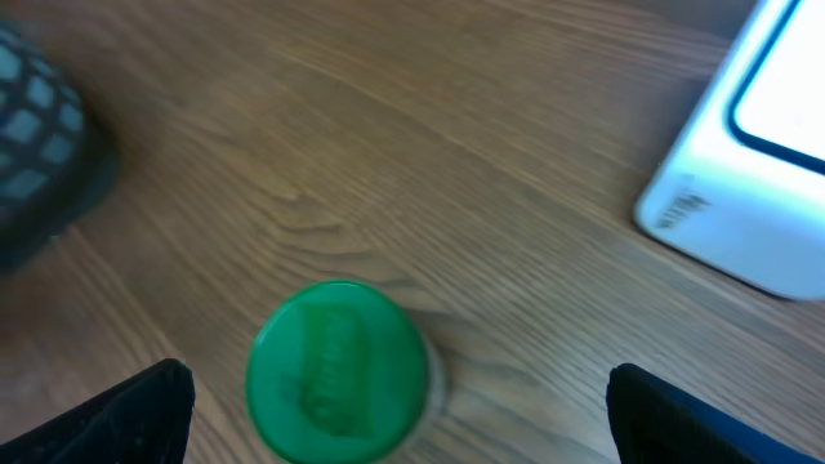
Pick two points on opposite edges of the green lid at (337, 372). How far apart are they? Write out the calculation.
Actual span ≈ 6.6 cm
Edge pixels: (246, 372), (428, 372)
Apparent span = 428 - 246 = 182 px
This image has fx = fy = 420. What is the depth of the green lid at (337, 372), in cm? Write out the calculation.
Depth = focal length · actual span / apparent span = 420 · 6.6 / 182 = 15.2 cm
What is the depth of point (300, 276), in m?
0.259
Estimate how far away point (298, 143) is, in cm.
30.2
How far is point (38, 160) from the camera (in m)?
0.261
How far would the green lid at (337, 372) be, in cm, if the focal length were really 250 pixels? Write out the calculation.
Depth = focal length · actual span / apparent span = 250 · 6.6 / 182 = 9.1 cm
